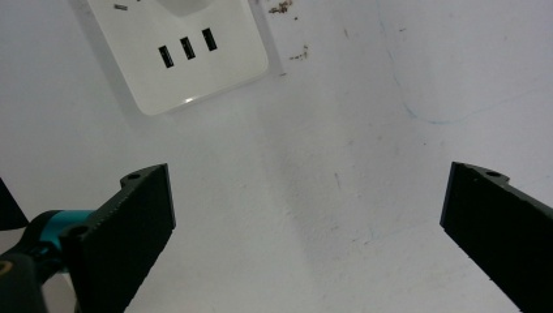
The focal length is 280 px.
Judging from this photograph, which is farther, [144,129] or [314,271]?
[314,271]

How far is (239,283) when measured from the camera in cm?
23.7

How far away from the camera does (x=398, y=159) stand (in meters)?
0.216

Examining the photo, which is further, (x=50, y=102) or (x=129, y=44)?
(x=50, y=102)

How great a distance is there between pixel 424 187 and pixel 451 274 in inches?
3.40

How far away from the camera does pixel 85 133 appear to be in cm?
20.6

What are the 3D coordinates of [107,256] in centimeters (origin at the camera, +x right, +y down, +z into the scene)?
(-3.9, 2.3, 6.4)

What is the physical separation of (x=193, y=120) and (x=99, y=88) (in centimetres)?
6.9

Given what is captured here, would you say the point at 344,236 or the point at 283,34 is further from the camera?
the point at 344,236

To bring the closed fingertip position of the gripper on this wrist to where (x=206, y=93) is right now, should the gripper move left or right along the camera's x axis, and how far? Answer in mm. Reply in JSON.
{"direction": "left", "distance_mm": 51}

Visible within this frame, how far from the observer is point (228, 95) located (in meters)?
0.202

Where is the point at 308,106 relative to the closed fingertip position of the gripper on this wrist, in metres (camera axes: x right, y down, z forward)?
(0.015, -0.043, 0.093)

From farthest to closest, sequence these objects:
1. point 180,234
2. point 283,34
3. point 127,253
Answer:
1. point 180,234
2. point 283,34
3. point 127,253

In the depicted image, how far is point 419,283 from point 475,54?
7.39 inches

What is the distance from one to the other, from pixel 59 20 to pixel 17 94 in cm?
6.1

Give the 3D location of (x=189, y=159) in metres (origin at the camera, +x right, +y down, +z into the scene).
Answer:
(-0.065, 0.003, 0.212)

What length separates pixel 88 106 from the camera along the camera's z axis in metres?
0.202

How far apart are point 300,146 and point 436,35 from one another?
0.400ft

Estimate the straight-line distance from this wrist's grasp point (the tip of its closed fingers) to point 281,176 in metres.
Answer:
0.105

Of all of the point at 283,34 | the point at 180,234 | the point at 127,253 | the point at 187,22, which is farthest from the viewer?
the point at 180,234

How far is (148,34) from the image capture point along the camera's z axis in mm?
165

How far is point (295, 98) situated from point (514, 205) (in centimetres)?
15.1

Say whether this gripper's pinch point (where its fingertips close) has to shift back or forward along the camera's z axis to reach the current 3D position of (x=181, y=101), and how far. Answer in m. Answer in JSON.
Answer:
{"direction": "forward", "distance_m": 0.061}

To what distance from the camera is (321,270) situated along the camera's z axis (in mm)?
236

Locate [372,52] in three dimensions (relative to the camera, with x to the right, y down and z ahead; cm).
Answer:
(6.7, -7.2, 19.8)

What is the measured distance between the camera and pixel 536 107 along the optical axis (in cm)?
20.9

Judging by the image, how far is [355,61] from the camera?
199mm
